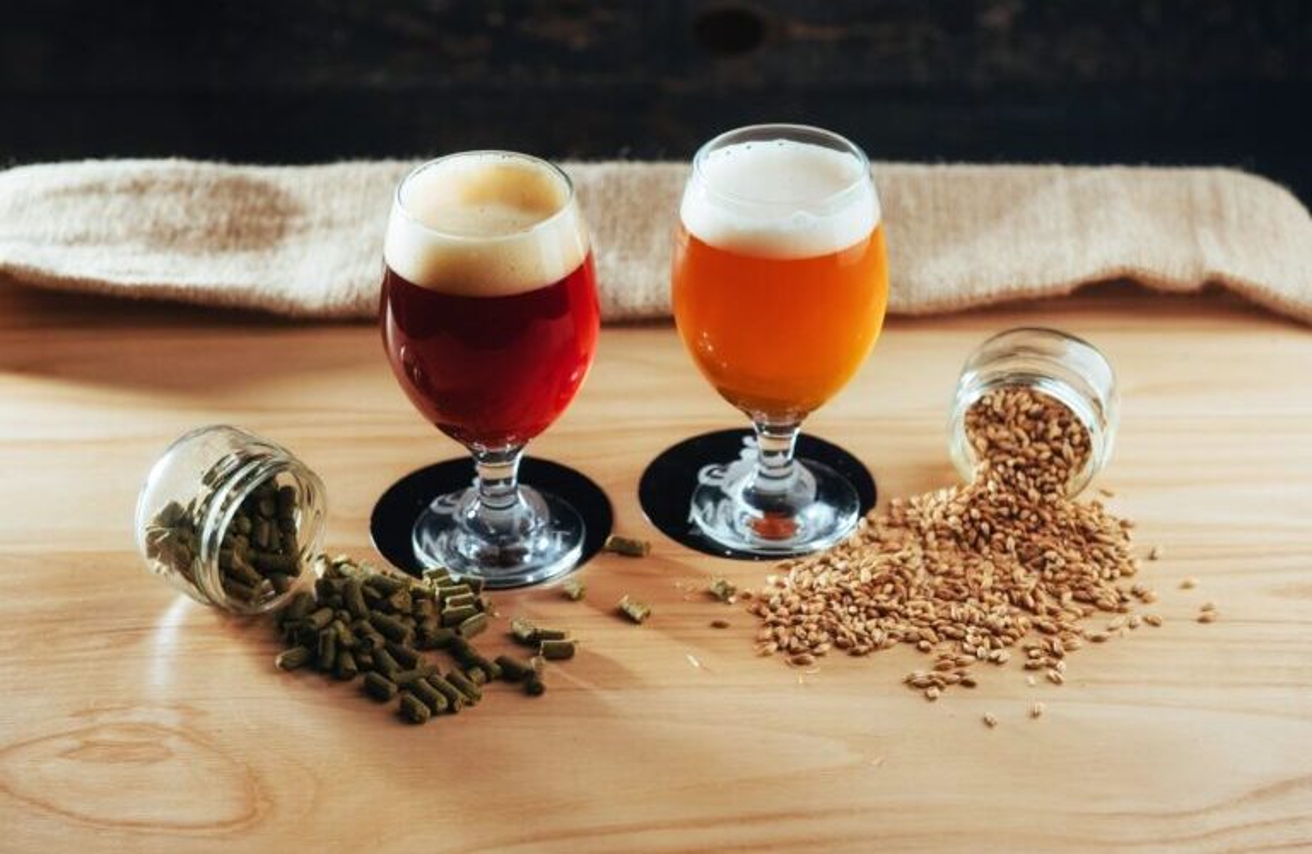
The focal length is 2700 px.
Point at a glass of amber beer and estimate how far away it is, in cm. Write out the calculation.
Location: (491, 347)
Edge pixels: (480, 152), (504, 586)
Span in pixels = √((504 − 480)² + (586 − 152)²) = 435 px
Actual span ≈ 15.7 cm
Distance from the camera = focal length × actual span ÷ span in pixels = 2700 × 15.7 ÷ 435 = 97.4 cm
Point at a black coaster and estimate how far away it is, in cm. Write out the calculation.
Location: (460, 477)
Edge pixels: (373, 513), (605, 494)
Span in pixels = √((605 − 373)² + (513 − 494)²) = 233 px
Actual span ≈ 9.1 cm
Distance from the camera = focal length × actual span ÷ span in pixels = 2700 × 9.1 ÷ 233 = 105.5 cm
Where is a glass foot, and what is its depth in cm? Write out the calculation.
Location: (774, 508)
Edge pixels: (692, 506), (860, 511)
Span in pixels = √((860 − 692)² + (511 − 506)²) = 168 px
Actual span ≈ 6.5 cm
Distance from the camera = focal length × actual span ÷ span in pixels = 2700 × 6.5 ÷ 168 = 104.5 cm
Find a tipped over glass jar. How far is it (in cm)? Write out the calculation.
Location: (231, 520)
Edge pixels: (151, 470), (313, 573)
Span in pixels = √((313 − 151)² + (573 − 470)²) = 192 px
Actual span ≈ 6.9 cm
Distance from the camera = focal length × actual span ÷ span in pixels = 2700 × 6.9 ÷ 192 = 97.0 cm
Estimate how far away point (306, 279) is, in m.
1.177
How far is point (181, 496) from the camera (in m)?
0.969
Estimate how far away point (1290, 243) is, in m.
1.197
